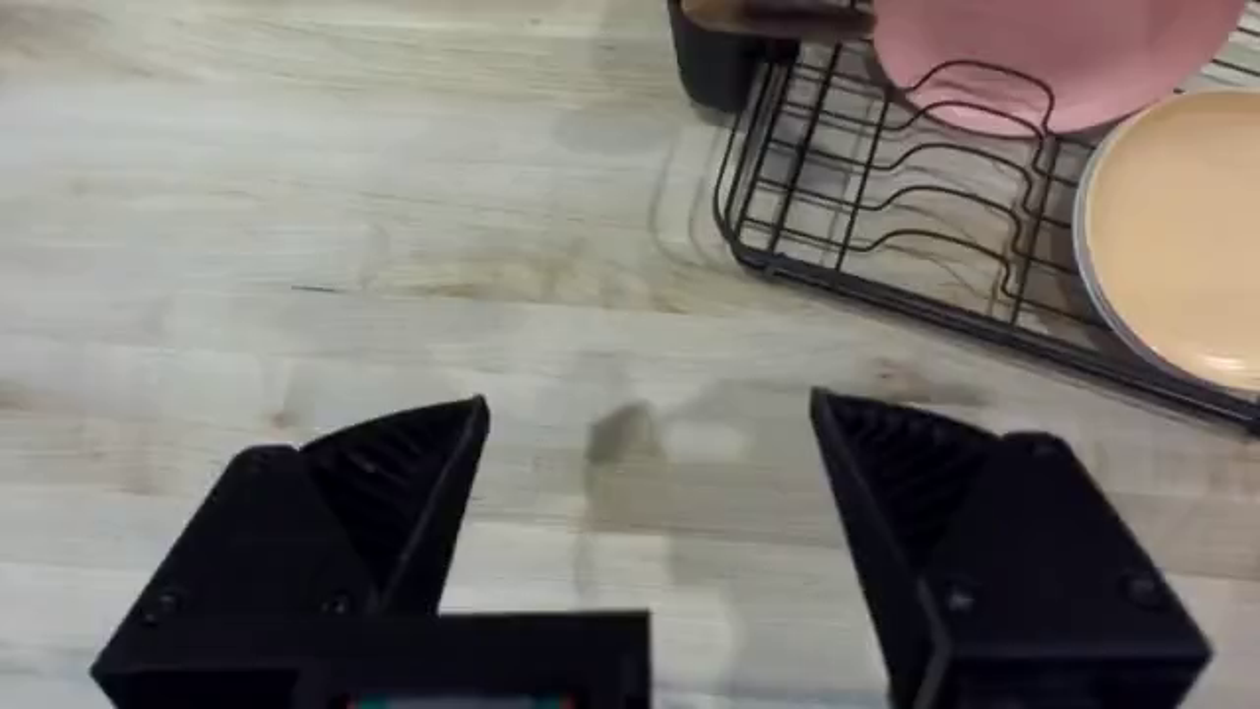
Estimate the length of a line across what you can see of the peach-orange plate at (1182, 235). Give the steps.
True size ≈ 15.7 cm
Edges: (1165, 99), (1165, 369)
Size in the image = 369 − 99 = 270 px
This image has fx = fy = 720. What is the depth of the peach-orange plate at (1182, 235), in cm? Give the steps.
Distance = focal length × true size / size in the image = 720 × 15.7 / 270 = 41.9 cm
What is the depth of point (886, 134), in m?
0.467
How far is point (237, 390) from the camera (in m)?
0.455
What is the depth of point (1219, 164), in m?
0.427
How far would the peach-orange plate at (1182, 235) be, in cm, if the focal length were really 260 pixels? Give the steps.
Distance = focal length × true size / size in the image = 260 × 15.7 / 270 = 15.1 cm
